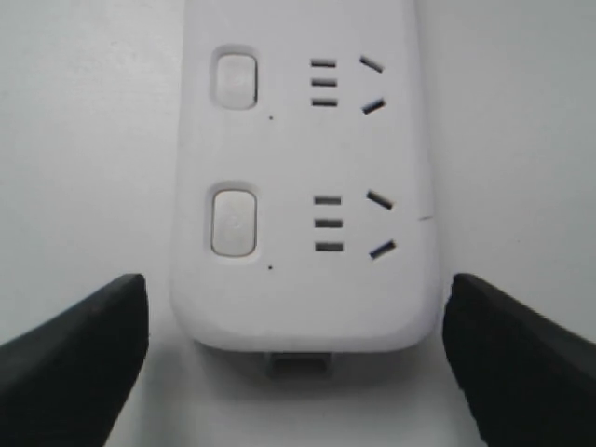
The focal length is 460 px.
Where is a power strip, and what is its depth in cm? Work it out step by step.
Location: (304, 237)
Opposite edges: (178, 176), (429, 176)
Span in pixels = 429 - 178 = 251 px
True span ≈ 7.1 cm
Depth = focal length * true span / span in pixels = 460 * 7.1 / 251 = 13.0 cm
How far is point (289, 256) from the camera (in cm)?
12.0
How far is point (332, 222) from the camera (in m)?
0.123
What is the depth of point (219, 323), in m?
0.114
